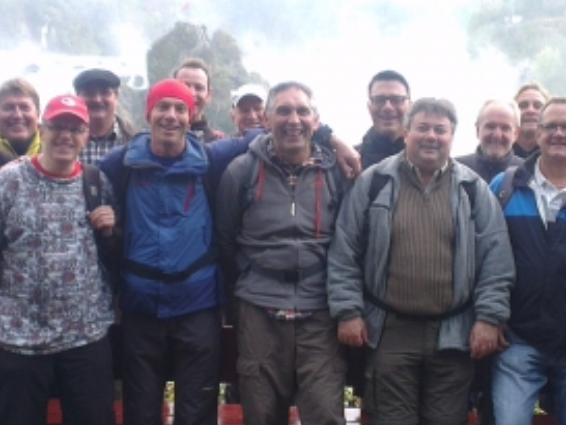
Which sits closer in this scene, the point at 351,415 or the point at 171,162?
the point at 171,162

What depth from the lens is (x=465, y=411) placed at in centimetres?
480

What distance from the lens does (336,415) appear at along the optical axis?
481 centimetres

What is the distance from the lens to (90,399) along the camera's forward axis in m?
4.83

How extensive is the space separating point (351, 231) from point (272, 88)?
744 mm

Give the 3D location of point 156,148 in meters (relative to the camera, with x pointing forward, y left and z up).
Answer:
(4.91, 0.57, 0.29)

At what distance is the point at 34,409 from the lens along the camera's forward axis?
4.79 metres

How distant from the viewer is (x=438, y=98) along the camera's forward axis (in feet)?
15.7

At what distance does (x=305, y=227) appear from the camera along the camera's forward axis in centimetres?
482

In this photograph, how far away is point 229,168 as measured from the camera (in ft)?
16.1

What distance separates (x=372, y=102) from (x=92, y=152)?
1523 millimetres

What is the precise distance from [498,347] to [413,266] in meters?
0.51

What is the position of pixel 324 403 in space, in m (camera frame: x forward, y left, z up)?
(4.79, -0.19, -0.84)

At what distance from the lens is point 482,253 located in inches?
185

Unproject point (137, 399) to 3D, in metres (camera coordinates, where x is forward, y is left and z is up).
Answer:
(4.95, 0.65, -0.84)

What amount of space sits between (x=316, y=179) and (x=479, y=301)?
91cm

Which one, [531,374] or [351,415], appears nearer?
[531,374]

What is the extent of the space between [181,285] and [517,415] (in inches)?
62.4

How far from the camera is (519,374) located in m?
4.73

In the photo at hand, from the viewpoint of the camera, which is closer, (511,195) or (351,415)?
(511,195)

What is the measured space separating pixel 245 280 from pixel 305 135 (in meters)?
0.70
